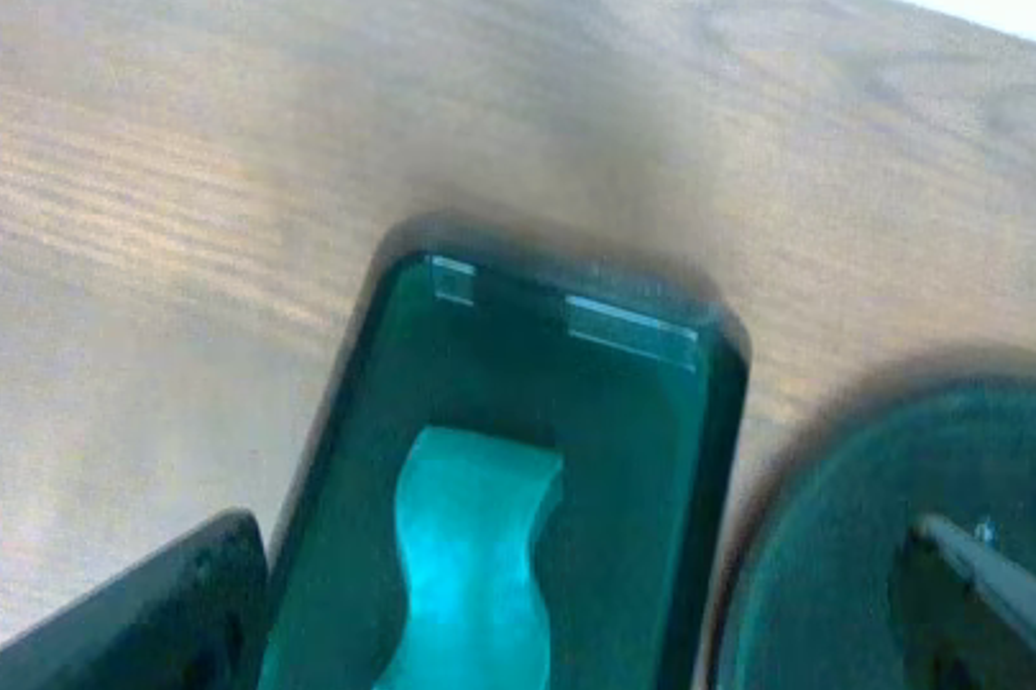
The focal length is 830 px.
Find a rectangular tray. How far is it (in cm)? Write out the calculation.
Location: (576, 663)
Edges: (305, 473), (711, 553)
Size in the image = sqrt((711 - 305)^2 + (553 - 473)^2) = 414 px
Physical size ≈ 19.1 cm
Depth = focal length * physical size / size in the image = 830 * 19.1 / 414 = 38.3 cm
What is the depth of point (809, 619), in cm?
39.8
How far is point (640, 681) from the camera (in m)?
0.376
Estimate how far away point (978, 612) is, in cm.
8.0
